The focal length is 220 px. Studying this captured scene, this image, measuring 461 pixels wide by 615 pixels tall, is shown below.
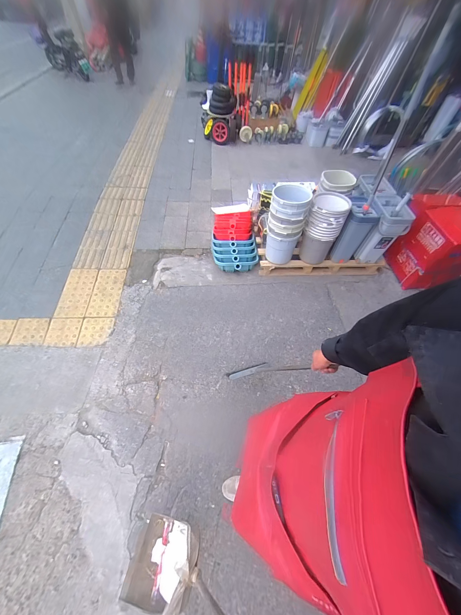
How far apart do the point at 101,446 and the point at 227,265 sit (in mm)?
1328

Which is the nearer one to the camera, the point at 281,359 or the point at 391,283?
the point at 281,359

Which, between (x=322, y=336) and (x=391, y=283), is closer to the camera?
(x=322, y=336)

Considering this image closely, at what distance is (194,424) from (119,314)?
932 mm

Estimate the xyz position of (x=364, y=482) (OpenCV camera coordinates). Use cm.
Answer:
(13.3, 17.3, 22.2)

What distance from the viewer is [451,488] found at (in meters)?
0.152

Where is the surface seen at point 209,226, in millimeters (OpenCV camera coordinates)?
(-201, -768, 2131)

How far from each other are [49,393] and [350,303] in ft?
6.644

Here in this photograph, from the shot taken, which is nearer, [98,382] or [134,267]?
[98,382]

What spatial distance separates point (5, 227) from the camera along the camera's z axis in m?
1.831

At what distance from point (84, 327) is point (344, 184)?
203.3 cm

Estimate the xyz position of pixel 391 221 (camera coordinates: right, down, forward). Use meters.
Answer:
(1.027, -0.548, 1.433)

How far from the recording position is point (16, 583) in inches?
33.99

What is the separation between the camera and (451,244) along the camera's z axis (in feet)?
4.449

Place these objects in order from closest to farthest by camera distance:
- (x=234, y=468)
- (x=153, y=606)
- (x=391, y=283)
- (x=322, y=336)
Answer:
1. (x=153, y=606)
2. (x=234, y=468)
3. (x=322, y=336)
4. (x=391, y=283)

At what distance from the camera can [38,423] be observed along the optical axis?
1.204 meters

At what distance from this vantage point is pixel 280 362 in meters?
1.407

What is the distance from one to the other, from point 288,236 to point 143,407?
1.394m

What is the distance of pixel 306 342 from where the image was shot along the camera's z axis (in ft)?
4.887

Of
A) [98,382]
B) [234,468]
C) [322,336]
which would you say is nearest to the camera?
[234,468]

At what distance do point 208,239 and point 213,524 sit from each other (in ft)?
6.206

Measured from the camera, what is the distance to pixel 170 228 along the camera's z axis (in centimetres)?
202.7

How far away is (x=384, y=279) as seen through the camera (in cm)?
176.2
